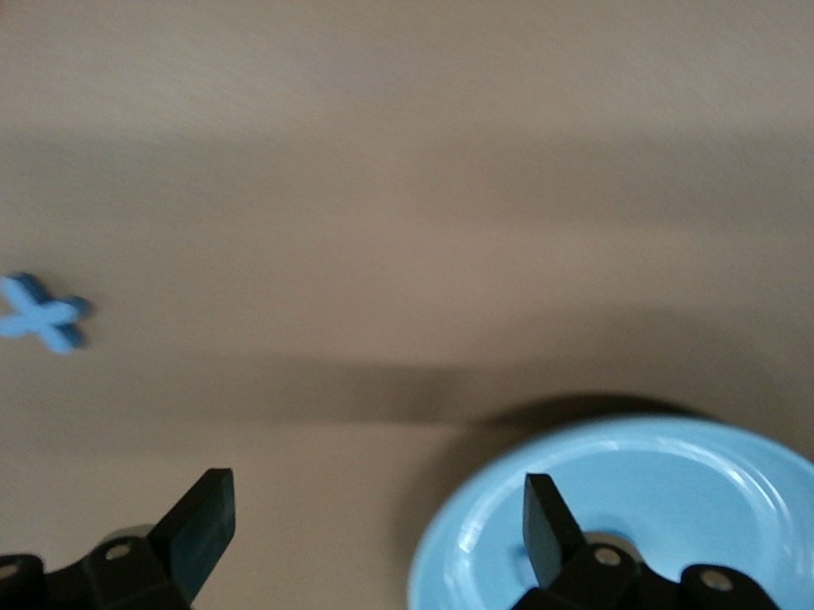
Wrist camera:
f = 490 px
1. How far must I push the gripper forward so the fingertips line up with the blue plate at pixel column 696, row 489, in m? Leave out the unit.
0.050
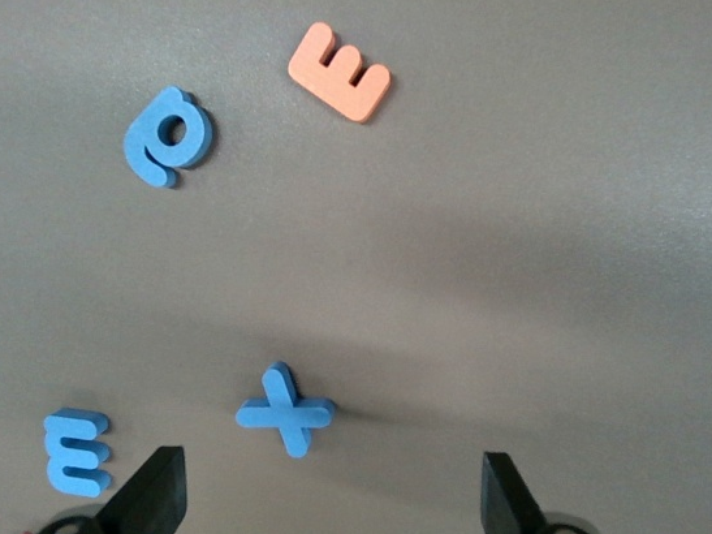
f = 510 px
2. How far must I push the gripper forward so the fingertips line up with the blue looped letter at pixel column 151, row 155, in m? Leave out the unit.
0.030
